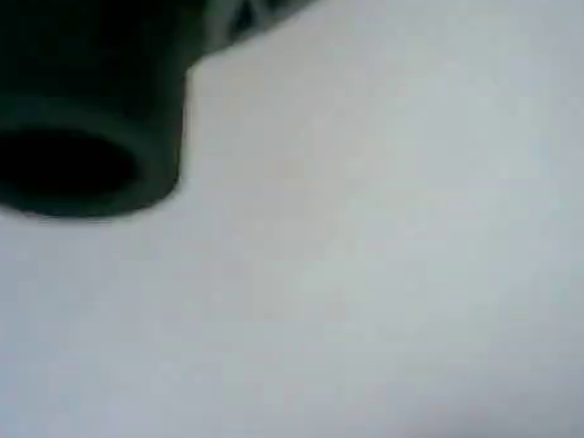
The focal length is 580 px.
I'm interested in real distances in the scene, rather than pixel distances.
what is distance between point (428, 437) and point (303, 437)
4.0 cm
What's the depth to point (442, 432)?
19.0 cm
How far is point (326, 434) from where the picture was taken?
19.0 cm
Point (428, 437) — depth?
18.9 cm
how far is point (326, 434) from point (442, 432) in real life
3.8 cm
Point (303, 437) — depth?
19.0 cm
